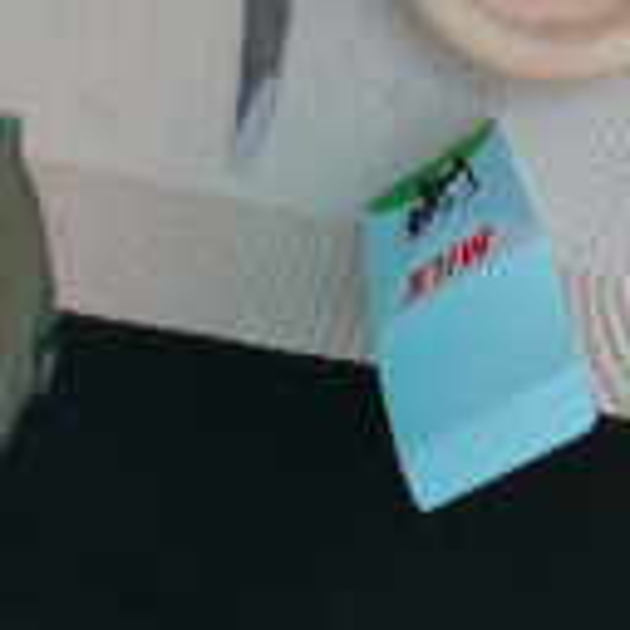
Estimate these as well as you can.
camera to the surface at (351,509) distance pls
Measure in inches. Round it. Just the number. 9
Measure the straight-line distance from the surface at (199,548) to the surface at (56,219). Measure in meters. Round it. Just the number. 0.11
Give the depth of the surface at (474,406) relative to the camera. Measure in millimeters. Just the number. 146
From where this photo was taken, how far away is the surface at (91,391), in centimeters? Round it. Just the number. 22
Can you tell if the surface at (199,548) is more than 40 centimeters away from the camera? No.
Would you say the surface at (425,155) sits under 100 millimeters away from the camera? No.
